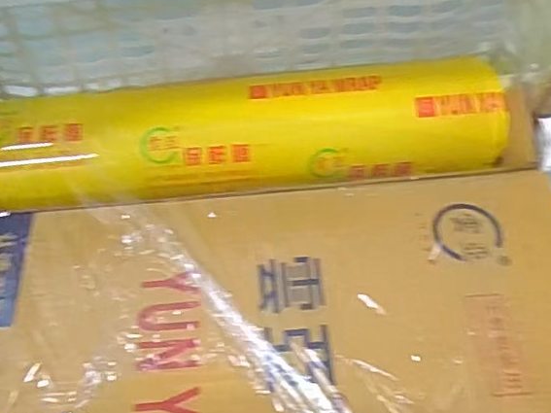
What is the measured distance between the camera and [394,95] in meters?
0.452

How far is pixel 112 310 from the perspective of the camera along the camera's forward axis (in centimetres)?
36.3

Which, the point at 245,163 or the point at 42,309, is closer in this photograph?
the point at 42,309

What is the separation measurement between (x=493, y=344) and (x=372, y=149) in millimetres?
172

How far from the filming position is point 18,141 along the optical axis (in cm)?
43.6

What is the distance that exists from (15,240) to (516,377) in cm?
32.3

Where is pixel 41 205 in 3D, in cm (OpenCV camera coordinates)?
(-16.4, -0.1, 40.6)

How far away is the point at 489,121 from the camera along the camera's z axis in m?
0.452

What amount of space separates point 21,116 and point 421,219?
0.307 meters

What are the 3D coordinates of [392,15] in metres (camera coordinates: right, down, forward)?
(0.097, -0.160, 0.483)

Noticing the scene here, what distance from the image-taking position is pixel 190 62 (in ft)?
1.658

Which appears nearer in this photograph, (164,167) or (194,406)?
(194,406)

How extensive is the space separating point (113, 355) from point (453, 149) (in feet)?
0.946

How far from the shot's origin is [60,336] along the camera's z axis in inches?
13.94

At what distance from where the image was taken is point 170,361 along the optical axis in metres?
0.350

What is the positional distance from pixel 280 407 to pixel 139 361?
85 mm

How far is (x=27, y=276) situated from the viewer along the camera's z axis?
37.7 centimetres

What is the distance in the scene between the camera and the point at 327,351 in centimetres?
35.1

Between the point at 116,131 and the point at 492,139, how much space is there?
28.9cm

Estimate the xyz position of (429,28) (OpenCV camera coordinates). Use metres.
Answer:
(0.131, -0.152, 0.496)

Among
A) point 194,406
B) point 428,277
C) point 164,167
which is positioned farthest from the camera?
point 164,167

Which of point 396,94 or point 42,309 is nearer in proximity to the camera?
point 42,309

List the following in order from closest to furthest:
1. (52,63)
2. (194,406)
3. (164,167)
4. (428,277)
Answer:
(194,406)
(428,277)
(164,167)
(52,63)
